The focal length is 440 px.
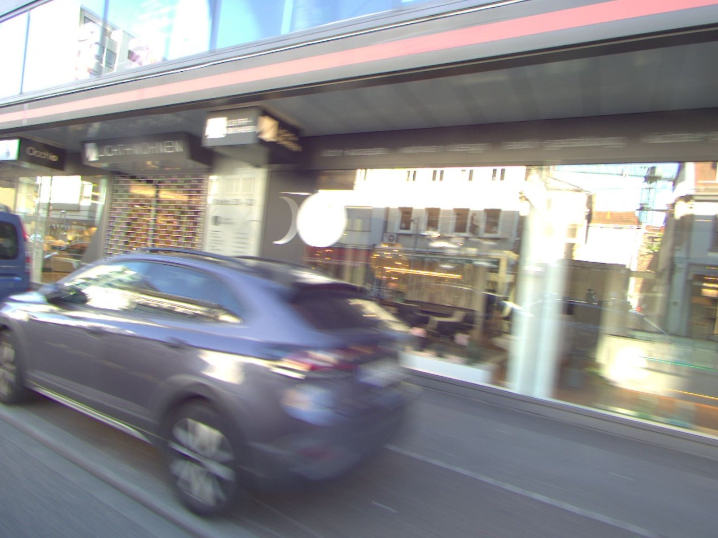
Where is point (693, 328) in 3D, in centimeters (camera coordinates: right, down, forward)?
(648, 113, 896)

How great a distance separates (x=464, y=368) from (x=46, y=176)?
11.5m

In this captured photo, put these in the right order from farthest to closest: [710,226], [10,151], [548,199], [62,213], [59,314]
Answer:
[62,213] → [10,151] → [710,226] → [548,199] → [59,314]

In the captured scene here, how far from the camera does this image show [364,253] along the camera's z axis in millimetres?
12914

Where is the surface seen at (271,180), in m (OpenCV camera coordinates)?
(-1.50, -1.45, 7.54)

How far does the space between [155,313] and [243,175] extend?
5.30 meters

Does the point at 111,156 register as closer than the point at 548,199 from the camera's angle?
No

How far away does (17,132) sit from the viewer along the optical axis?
354 inches

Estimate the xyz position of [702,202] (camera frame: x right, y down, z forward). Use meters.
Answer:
(5.11, -0.95, 6.92)

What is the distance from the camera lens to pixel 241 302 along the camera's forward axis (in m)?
2.69

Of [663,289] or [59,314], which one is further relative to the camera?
[663,289]

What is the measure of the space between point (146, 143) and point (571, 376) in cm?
846

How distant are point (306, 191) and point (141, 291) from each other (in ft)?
14.8

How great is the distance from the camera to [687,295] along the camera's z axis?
29.7ft

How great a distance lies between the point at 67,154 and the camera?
10.9 metres

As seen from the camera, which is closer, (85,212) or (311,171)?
(311,171)

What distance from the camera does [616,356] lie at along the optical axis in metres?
7.48

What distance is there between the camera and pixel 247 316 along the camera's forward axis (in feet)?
8.23

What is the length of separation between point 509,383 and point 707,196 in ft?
12.4

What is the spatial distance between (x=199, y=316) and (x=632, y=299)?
377 inches

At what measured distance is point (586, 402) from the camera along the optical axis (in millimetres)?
6101

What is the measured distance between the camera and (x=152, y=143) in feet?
26.7

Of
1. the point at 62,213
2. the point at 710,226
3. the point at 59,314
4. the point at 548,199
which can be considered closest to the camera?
the point at 59,314
